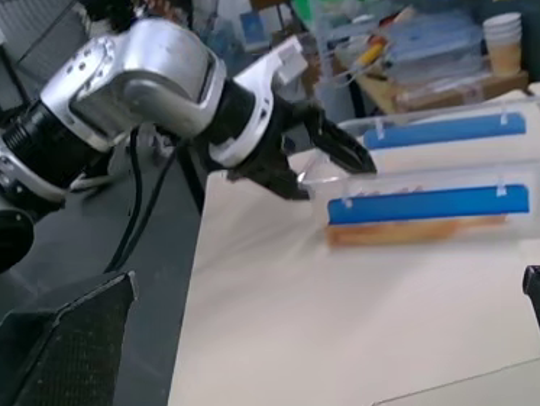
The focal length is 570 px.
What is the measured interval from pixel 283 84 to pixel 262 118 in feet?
0.12

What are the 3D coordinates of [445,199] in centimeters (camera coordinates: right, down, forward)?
(12.7, -0.3, 40.9)

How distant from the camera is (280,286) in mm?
446

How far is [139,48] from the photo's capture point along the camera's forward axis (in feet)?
1.28

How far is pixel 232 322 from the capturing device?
1.378ft

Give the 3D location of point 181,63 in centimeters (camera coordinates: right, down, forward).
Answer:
(-5.9, -9.4, 39.4)

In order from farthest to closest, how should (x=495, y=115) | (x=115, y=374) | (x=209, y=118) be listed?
1. (x=495, y=115)
2. (x=209, y=118)
3. (x=115, y=374)

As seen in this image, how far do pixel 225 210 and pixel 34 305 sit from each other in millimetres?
517

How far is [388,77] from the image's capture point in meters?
1.24

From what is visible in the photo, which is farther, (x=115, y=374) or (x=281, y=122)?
(x=281, y=122)

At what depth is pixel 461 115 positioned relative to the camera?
1.694ft

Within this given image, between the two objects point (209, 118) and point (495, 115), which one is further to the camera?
point (495, 115)

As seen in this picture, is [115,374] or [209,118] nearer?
[115,374]

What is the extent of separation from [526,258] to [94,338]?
1.211 feet

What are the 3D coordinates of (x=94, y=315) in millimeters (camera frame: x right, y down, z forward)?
(-25, 16, 84)

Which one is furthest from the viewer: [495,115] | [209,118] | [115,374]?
[495,115]

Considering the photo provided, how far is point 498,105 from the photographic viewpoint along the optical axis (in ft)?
1.65

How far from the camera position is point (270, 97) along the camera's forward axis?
1.419 feet

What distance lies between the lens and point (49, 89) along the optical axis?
0.43 metres

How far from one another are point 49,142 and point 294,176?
18.3 centimetres

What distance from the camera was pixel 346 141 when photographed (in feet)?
1.54

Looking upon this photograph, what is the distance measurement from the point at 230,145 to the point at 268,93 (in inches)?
1.96

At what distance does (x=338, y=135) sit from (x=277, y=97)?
0.205ft
